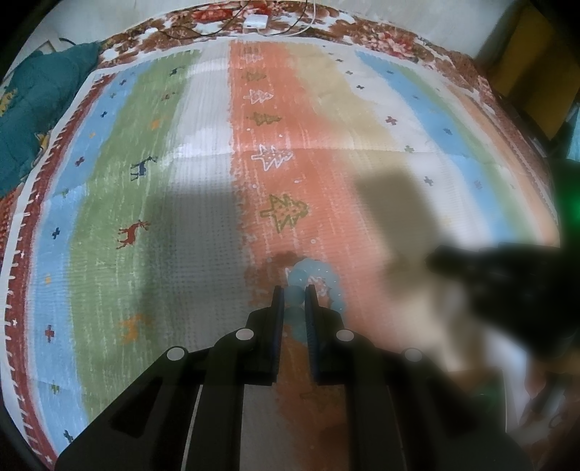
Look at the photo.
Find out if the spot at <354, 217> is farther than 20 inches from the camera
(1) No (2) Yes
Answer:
1
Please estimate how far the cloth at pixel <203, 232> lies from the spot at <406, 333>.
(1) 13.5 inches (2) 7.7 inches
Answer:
2
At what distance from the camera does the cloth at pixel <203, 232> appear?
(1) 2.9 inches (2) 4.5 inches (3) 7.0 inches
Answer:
3
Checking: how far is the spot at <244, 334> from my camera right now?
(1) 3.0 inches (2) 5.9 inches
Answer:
1
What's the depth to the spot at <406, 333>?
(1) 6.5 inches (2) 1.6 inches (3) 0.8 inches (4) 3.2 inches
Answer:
1
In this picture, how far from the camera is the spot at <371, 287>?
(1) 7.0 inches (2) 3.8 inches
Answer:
1
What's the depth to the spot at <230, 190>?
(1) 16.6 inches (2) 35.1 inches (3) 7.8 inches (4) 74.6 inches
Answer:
3
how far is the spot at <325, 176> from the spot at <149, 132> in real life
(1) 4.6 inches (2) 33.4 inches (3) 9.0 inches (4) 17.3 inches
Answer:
3
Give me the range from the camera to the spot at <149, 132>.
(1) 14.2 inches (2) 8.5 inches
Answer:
2
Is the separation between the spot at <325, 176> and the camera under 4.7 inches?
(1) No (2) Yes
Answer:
1
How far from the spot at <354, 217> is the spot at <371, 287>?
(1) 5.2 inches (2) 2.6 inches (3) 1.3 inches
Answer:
2
